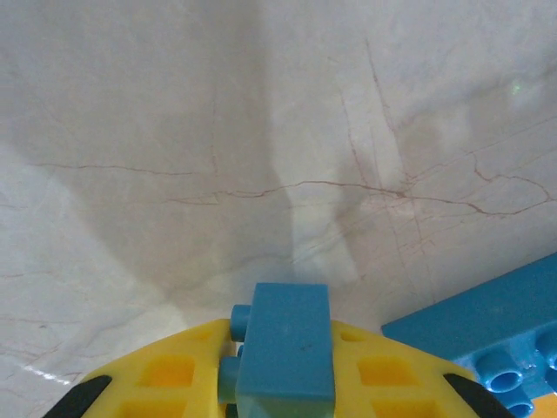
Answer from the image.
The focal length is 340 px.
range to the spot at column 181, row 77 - 0.071 meters
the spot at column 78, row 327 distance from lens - 0.104 meters
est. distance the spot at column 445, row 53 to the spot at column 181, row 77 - 0.056 meters
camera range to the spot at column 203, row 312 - 0.103 meters
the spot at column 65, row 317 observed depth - 0.102 meters
